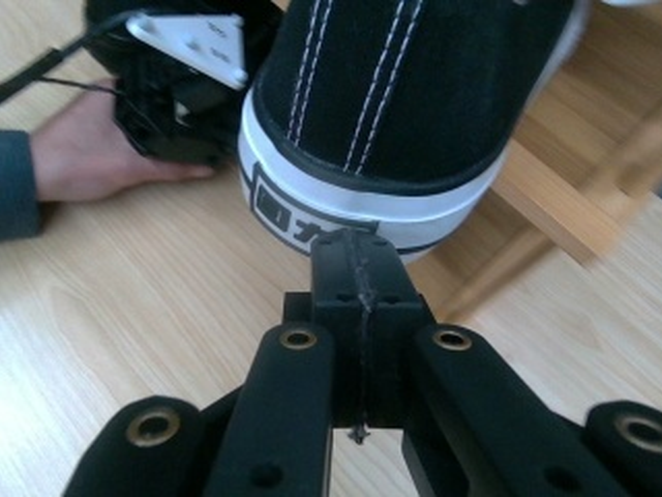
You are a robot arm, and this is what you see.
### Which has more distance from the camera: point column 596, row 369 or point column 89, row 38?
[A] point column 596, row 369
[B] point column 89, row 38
A

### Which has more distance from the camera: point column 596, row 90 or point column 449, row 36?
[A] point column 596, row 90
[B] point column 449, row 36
A

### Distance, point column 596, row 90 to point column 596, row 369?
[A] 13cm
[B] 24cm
B

